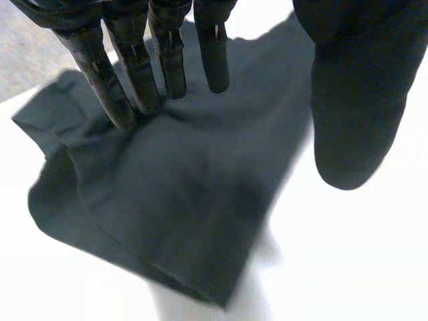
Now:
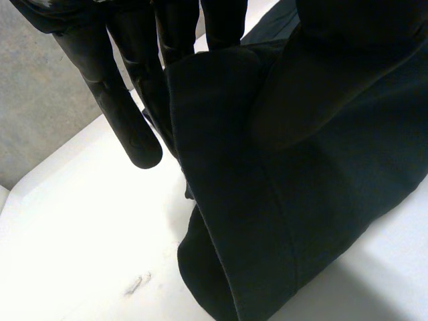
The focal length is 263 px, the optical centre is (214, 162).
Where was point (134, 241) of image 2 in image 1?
[12, 210]
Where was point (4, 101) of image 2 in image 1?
out of view
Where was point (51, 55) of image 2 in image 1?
out of view
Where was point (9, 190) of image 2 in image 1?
out of view
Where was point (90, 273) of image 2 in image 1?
out of view
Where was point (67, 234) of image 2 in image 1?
out of view
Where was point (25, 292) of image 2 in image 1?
out of view
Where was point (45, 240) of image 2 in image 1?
out of view
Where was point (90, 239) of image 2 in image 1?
out of view
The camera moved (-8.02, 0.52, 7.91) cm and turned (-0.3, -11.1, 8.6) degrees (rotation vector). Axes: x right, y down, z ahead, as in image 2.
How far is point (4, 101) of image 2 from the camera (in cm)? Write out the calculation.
Same point in image 1: out of view, so can't triangulate
Depth by eye: about 58.7 cm
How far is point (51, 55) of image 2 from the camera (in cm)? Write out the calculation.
Same point in image 1: out of view, so can't triangulate
Depth by eye: about 59.3 cm
